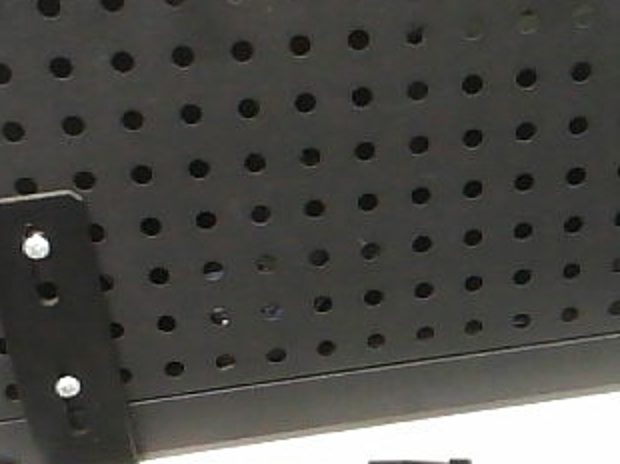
- Can you tell how far the black bracket seen at x=59, y=343 is from the camera, in centimetres? Use a full sentence.
- From the lens, the black bracket seen at x=59, y=343 is about 29.6 cm away.
- Can you tell how far point x=589, y=229 is from the camera, in centimetres? Use a full sentence.
- Point x=589, y=229 appears at a camera distance of 30.8 cm.
- How far is point x=505, y=177 from where the picture was taken, in centimetres? Use a full sentence.
- Point x=505, y=177 lies at roughly 29.7 cm from the camera.
- What depth does the camera see point x=207, y=121 at, in centimetres? Use a full sentence.
- Point x=207, y=121 has a depth from the camera of 28.0 cm.
- Under 22 cm from the camera, point x=153, y=69? Reply YES or NO.
- NO
- depth of point x=385, y=259
[centimetres] Use a full sentence.
- Point x=385, y=259 lies at roughly 30.3 cm from the camera.
- From this vantage point, how far off is point x=507, y=165, in centimetres? Use a full sentence.
- From the viewpoint of this photo, point x=507, y=165 is 29.6 cm away.
